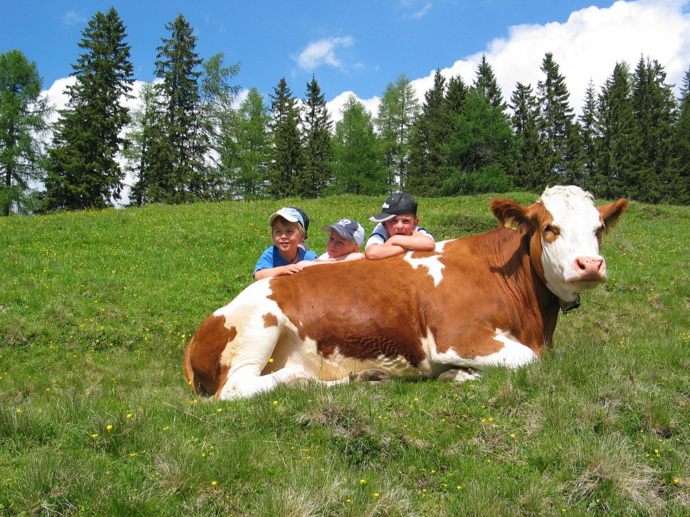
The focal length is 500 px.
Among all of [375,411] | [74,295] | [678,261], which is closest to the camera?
[375,411]

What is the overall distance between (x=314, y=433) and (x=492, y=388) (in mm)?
1651

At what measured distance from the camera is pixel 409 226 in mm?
6719

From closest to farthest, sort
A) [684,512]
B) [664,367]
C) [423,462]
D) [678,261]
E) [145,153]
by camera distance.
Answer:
[684,512]
[423,462]
[664,367]
[678,261]
[145,153]

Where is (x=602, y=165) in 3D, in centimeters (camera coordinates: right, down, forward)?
(3361, -1216, 6525)

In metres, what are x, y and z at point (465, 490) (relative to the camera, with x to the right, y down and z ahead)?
(0.71, 1.37, 2.95)

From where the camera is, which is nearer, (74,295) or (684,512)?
(684,512)

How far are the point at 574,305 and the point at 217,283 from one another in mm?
9373

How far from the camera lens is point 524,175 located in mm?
63250

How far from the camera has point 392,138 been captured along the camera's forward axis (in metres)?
70.4

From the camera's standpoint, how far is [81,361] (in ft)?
28.1

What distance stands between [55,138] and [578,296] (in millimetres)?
51626

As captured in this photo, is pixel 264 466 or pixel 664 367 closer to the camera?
pixel 264 466

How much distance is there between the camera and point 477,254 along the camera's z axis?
234 inches

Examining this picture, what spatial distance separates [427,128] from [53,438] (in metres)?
69.4

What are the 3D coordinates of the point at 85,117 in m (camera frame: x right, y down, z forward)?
(-23.49, -12.80, 45.25)

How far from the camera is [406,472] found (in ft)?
10.5

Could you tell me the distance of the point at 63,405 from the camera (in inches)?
162

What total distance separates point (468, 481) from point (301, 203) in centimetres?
2652

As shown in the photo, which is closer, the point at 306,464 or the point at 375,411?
the point at 306,464

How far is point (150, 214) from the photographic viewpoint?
25.0 m

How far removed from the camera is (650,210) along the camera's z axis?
2547 centimetres

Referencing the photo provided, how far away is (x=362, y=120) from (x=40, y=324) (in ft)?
186
